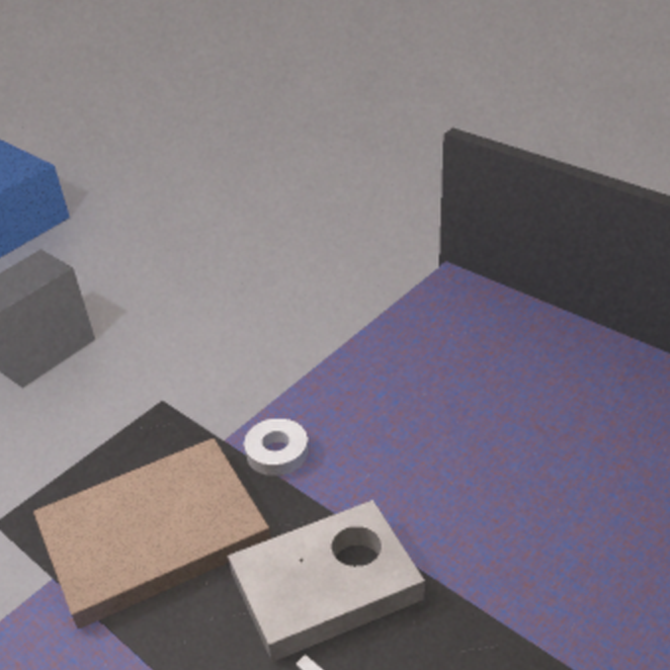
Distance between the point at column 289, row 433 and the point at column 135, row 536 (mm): 213
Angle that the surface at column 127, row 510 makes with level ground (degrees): 0
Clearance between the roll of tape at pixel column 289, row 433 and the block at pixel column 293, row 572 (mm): 100
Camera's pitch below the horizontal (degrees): 40
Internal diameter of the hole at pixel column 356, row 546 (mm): 49
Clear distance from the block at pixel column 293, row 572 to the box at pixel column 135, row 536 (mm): 14
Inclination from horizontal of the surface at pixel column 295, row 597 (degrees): 0
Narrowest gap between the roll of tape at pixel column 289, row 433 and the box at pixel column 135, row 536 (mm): 26
